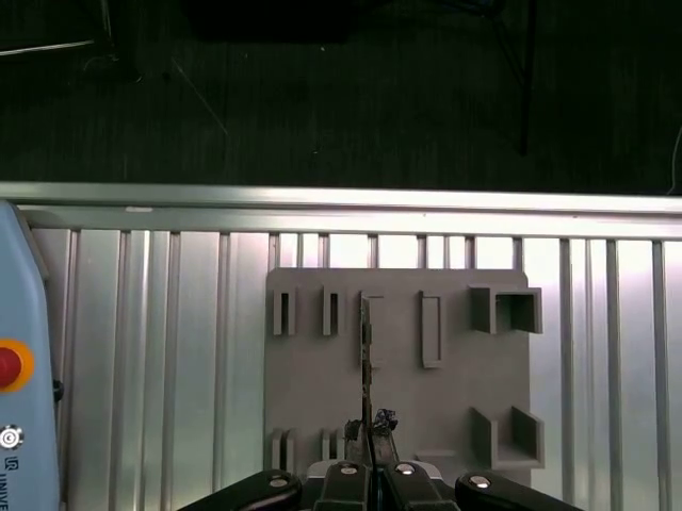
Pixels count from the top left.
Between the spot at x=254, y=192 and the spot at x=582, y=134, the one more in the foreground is the spot at x=254, y=192.
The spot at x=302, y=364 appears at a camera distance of 32.7 cm.
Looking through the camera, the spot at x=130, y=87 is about 116.3 cm away.
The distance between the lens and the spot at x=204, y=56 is 117.4 cm.
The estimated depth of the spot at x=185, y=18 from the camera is 117.8 cm.
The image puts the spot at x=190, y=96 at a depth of 116.6 cm.
